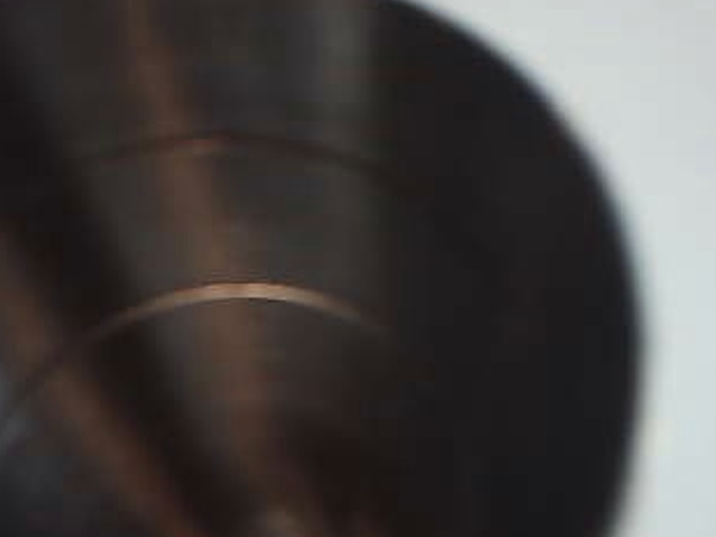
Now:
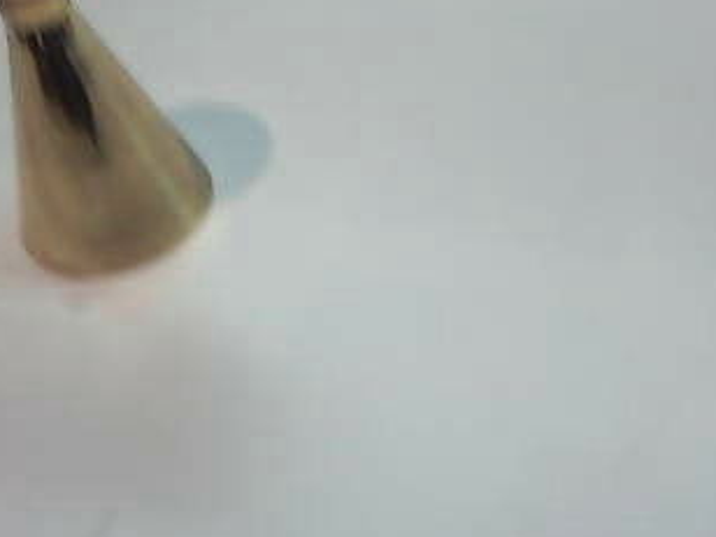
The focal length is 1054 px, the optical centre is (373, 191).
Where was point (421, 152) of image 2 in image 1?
out of view
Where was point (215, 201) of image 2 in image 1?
out of view
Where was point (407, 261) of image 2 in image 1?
out of view
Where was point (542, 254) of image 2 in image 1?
out of view
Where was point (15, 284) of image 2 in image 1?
out of view
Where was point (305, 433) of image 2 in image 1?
out of view
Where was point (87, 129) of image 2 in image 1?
out of view
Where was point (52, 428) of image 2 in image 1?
out of view
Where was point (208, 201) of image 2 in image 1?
out of view
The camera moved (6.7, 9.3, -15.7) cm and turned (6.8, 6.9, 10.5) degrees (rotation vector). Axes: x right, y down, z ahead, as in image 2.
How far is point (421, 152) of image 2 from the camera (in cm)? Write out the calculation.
Same point in image 1: out of view, so can't triangulate
Depth ~ 29.3 cm
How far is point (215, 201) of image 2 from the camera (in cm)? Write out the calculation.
Same point in image 1: out of view, so can't triangulate
Depth ~ 28.7 cm
